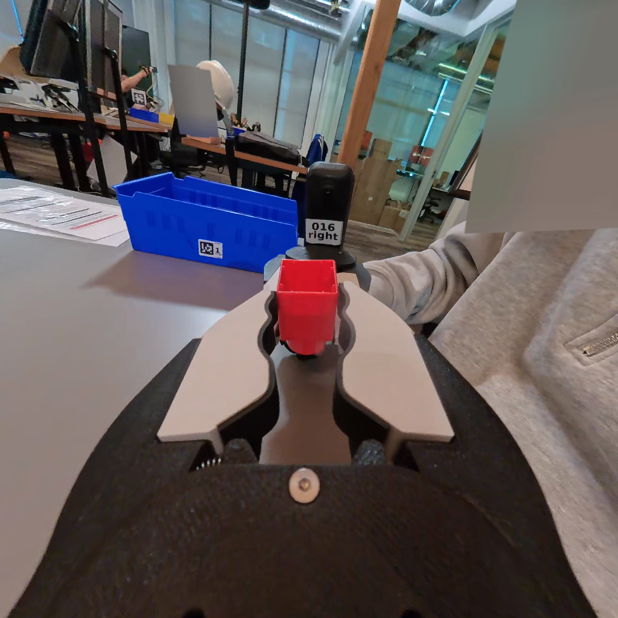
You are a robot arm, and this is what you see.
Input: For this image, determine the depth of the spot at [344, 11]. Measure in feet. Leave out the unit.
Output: 13.6
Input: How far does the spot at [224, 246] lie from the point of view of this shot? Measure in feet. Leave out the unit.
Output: 1.5
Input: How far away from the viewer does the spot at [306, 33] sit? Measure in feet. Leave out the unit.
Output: 16.0
